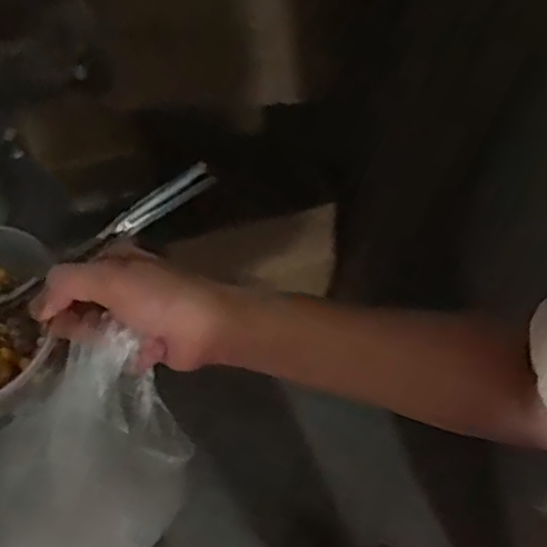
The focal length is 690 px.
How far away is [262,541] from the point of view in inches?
48.75

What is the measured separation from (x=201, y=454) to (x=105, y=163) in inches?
33.24

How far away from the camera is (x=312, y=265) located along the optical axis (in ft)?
4.948

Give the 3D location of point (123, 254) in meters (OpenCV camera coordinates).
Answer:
(-0.093, -0.010, 0.424)

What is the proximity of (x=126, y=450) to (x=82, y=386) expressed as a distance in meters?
0.054

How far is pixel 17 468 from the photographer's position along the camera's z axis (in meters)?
0.460

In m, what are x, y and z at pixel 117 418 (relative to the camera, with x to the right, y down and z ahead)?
(-0.100, 0.094, 0.426)

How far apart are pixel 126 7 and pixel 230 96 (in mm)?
268

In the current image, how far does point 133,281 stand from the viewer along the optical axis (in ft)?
1.349

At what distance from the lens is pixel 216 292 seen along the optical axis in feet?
1.397

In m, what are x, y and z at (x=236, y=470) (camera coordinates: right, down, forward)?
(-0.071, 0.371, 1.237)

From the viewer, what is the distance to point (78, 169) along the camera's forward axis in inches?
69.47

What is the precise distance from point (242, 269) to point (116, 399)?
1.042 m

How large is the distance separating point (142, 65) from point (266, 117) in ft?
0.949

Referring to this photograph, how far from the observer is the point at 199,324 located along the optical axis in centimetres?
42.5

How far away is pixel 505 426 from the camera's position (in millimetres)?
432

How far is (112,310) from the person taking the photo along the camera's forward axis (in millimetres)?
420
